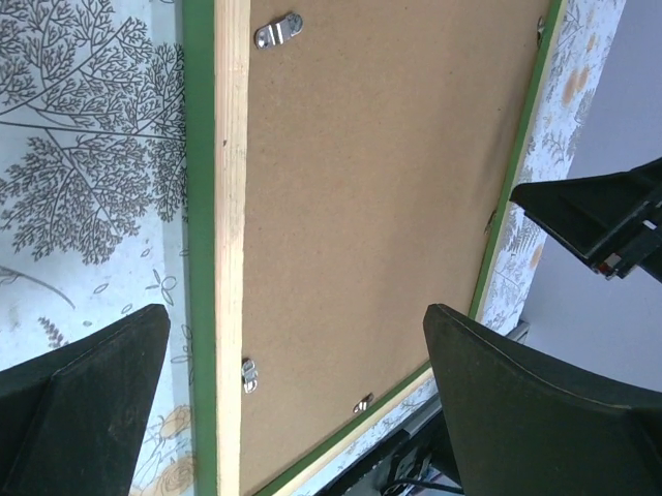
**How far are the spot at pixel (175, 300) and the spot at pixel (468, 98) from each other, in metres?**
about 0.245 metres

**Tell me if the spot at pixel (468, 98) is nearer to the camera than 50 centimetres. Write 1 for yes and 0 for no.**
1

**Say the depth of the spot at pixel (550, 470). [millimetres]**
about 77 millimetres

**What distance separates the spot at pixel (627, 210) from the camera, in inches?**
about 13.0 inches

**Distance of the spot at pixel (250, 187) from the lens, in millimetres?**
about 191 millimetres

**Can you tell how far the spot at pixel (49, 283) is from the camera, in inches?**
about 5.8 inches

